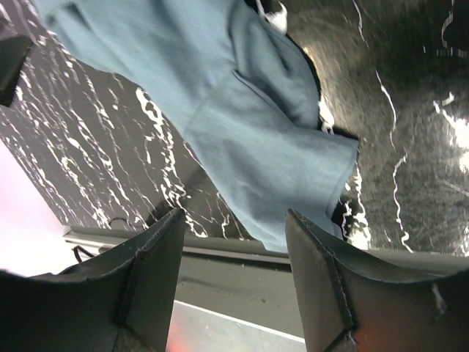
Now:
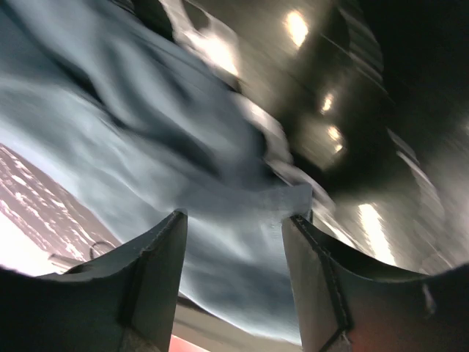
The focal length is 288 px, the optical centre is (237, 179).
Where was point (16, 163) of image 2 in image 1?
[79, 124]
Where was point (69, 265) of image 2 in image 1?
[87, 240]
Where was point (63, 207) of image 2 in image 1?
[110, 165]
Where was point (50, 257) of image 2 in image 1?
[66, 234]
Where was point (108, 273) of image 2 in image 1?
on the gripper
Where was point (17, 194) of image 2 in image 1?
[63, 159]
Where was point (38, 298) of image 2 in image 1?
on the gripper
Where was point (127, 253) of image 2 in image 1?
on the gripper
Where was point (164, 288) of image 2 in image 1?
on the gripper
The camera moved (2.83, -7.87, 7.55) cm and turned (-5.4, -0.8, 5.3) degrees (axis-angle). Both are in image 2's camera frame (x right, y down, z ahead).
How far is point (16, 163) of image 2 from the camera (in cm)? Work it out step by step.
Match in image 1: (79, 124)
Lens distortion: small
With the camera's turn undone = (79, 124) rotated by (5.4, 0.8, -5.3) degrees = (75, 111)
Disparity in x = 75 - 16 = 59 px
Pixels from centre = 75 - 237 = -162 px
Depth = (focal length * move right - pixels from centre * move ahead) / disparity = (288 * 2.83 - (-162) * 7.55) / 59 = (815.04 - (-1223.1)) / 59 = 2038.14 / 59 = 34.5 cm
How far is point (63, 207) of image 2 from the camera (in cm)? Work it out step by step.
Match in image 1: (110, 165)
Lens distortion: small
With the camera's turn undone = (110, 165) rotated by (5.4, 0.8, -5.3) degrees = (112, 149)
Disparity in y = 149 - 207 = -58 px
Pixels from centre = 149 - 179 = -30 px
Depth = (focal length * move down - pixels from centre * move ahead) / disparity = (288 * (-7.87) - (-30) * 7.55) / (-58) = (-2266.56 - (-226.5)) / (-58) = -2040.06 / (-58) = 35.2 cm
